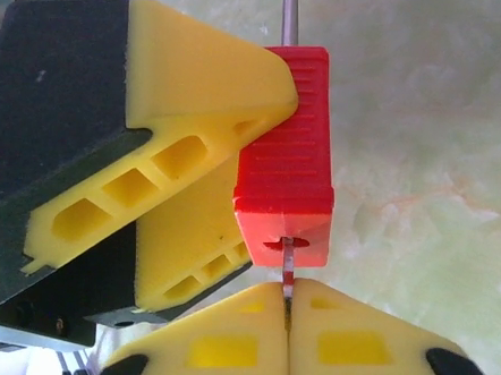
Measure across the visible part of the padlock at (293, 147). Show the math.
Real size ≈ 1.8 cm
Opposite edges: (245, 147), (329, 147)
Apparent size = 329 - 245 = 84 px
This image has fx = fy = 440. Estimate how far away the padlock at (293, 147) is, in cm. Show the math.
Distance from the camera = focal length * real size / apparent size = 440 * 1.8 / 84 = 9.4 cm
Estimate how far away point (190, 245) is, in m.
0.125
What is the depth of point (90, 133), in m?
0.076
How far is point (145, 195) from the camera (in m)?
0.091
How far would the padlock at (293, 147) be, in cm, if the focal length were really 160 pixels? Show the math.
Distance from the camera = focal length * real size / apparent size = 160 * 1.8 / 84 = 3.4 cm
